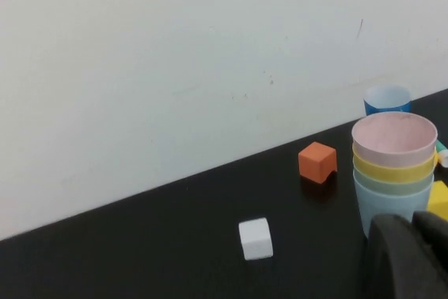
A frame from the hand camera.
**If someone pokes the left side of the yellow cup at 411,174 from the camera's perspective, does it slide farther or closer with respect to the orange cube at 318,158?**
Farther

**In a left-right flipped copy of this picture, which side would the orange cube at 318,158 be on relative to the pink cup at 396,139, left or right?**
Right

